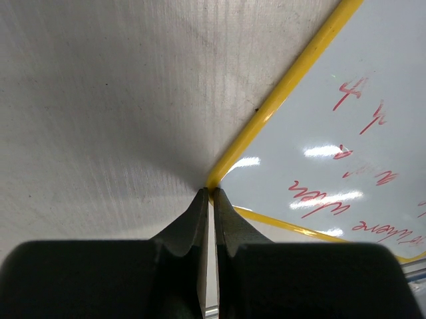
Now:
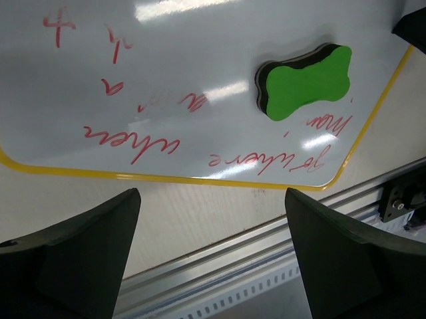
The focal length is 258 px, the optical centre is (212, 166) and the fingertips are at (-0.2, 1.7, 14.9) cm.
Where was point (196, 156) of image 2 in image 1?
[350, 221]
